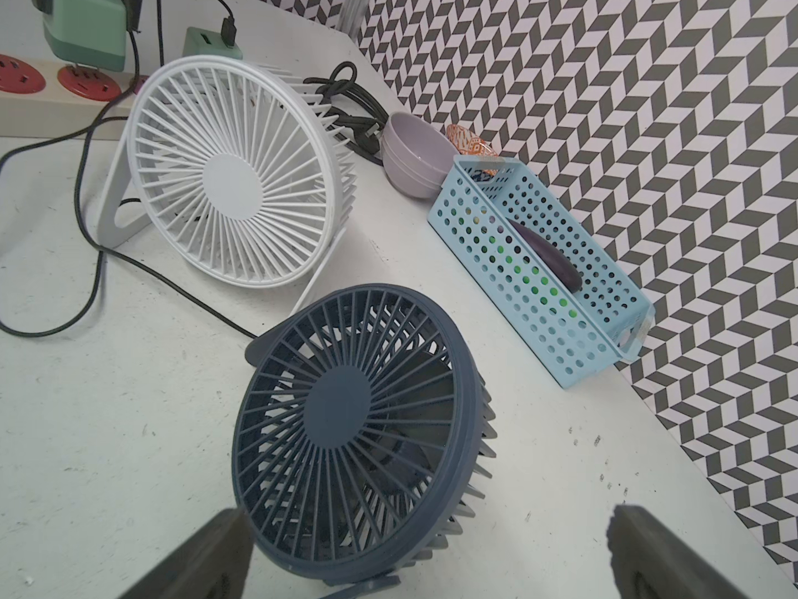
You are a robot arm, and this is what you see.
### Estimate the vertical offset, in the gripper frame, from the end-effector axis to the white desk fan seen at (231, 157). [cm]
Up: 6.1 centimeters

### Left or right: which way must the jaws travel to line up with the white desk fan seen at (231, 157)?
Left

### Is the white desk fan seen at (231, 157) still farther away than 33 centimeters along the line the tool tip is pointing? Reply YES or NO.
NO

